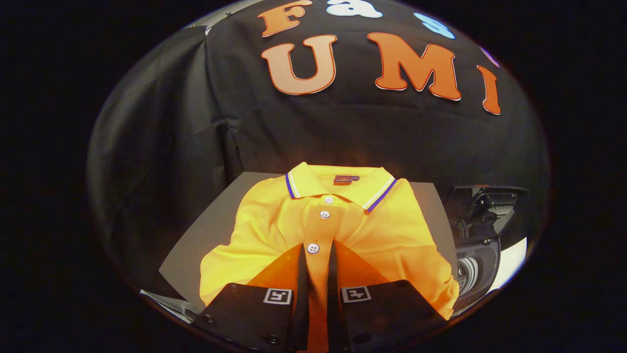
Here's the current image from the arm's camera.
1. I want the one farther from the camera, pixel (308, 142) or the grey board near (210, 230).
pixel (308, 142)
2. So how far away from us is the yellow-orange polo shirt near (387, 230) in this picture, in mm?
155 millimeters
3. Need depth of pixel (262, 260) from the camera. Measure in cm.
13.1 centimeters
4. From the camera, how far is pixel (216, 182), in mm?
681 millimeters
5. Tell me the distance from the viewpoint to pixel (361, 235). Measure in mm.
157 millimeters
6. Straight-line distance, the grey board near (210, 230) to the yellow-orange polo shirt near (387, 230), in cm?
25.7 centimeters
